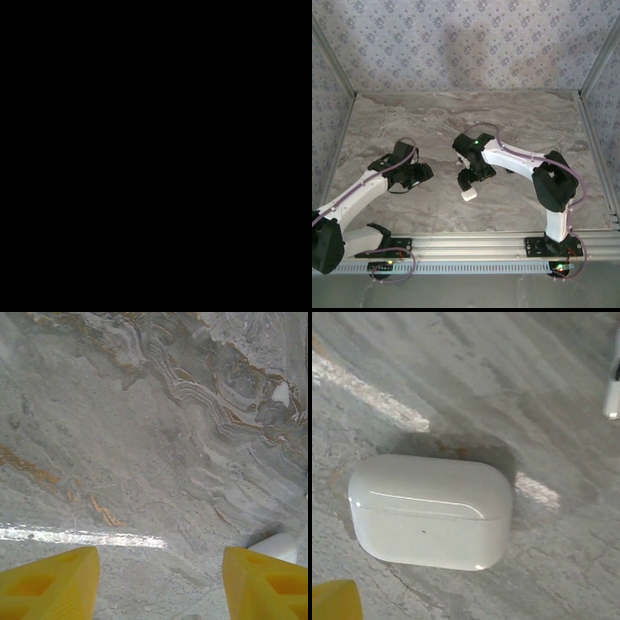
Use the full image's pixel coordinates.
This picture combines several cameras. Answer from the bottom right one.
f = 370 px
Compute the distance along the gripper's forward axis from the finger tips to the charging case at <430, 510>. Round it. 0.04 m along the approach axis.
